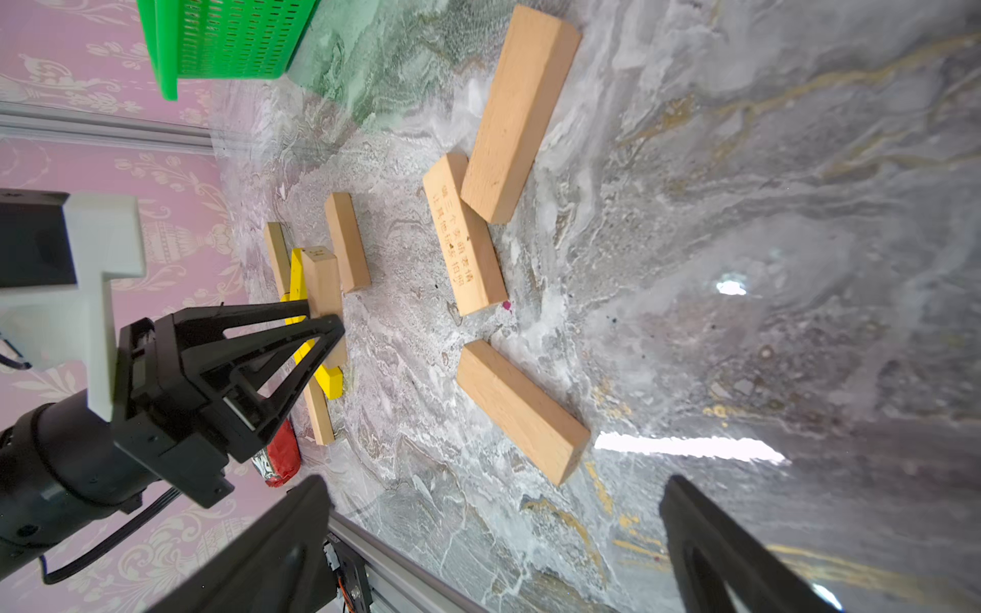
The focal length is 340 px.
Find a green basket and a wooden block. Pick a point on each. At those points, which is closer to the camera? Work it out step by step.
Green basket: pixel (209, 39), depth: about 26.0 cm
Wooden block: pixel (543, 39), depth: about 12.4 cm
Comparison: 12.4 < 26.0
Closer to the camera: wooden block
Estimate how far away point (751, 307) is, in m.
0.104
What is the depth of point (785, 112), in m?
0.092
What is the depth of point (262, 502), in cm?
69.7
